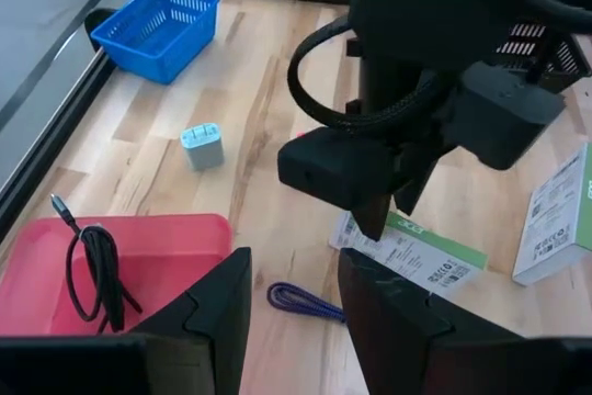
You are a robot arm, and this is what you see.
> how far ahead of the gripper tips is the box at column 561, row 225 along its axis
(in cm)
17.3
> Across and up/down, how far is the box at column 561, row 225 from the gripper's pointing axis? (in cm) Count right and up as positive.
(23.8, -6.4)
